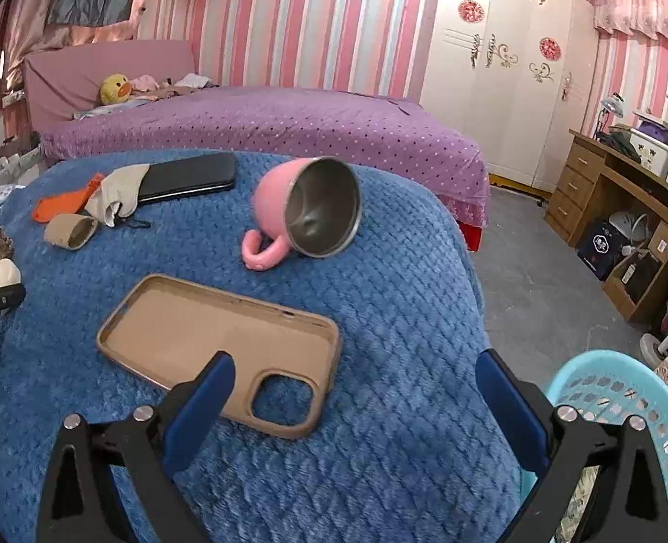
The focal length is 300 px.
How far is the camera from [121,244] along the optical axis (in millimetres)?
226

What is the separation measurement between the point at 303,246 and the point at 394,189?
0.154 meters

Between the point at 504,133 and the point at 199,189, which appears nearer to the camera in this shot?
the point at 199,189

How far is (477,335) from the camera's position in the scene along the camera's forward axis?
7.45 inches

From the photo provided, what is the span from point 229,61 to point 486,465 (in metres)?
3.250

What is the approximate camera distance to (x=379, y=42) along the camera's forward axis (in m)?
2.079

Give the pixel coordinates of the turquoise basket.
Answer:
(663, 429)

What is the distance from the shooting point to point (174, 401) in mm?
73

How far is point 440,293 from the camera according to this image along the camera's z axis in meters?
0.209

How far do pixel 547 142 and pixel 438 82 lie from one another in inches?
44.02

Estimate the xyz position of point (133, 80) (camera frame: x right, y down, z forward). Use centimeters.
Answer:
(-148.4, -134.9, 141.3)

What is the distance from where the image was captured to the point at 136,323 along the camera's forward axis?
0.161 m

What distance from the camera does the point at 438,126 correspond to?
1001mm

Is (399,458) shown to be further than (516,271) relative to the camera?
No

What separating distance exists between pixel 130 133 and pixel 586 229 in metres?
2.500

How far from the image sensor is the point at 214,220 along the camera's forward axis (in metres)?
0.267

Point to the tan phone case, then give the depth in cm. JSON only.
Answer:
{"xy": [219, 343], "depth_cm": 16.0}

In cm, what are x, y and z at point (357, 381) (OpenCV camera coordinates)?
(1.2, 5.9, 15.1)

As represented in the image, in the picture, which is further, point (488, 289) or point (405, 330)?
point (488, 289)
